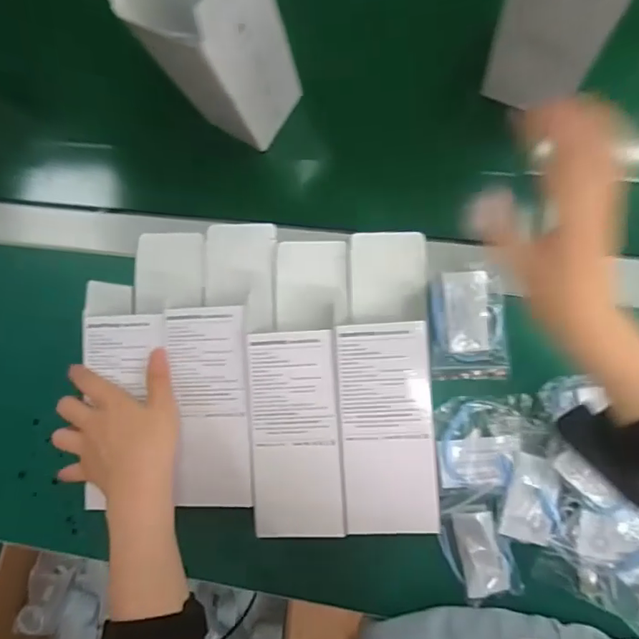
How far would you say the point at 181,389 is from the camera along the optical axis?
43.7 centimetres

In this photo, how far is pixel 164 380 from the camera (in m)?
0.427

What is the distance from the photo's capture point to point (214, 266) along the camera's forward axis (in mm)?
510

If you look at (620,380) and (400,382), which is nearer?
(620,380)

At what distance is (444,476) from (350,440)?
4.11 inches

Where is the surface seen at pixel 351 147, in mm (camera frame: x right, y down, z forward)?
(45, -245, 754)

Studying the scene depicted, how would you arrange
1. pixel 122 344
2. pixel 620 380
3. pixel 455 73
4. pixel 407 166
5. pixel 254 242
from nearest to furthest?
pixel 620 380
pixel 122 344
pixel 254 242
pixel 455 73
pixel 407 166

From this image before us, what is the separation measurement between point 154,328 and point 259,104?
0.210 metres

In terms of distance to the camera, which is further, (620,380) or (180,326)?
(180,326)

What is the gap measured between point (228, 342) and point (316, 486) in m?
0.136

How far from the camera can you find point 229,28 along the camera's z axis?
363mm

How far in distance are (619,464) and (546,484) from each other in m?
0.099

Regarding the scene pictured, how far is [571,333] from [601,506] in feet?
0.612

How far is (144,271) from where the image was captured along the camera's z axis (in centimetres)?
51.7

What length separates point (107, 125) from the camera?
34.78 inches

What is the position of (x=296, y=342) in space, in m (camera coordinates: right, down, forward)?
(-0.018, 0.019, 0.427)

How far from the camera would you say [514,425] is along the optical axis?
460mm

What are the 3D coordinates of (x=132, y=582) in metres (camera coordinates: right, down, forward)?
(-0.122, 0.171, 0.345)

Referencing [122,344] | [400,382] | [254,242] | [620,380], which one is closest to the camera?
[620,380]

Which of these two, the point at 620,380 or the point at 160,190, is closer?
the point at 620,380

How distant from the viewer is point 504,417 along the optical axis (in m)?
0.463

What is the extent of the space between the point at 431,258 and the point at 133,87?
2.189 feet

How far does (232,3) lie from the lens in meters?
0.353
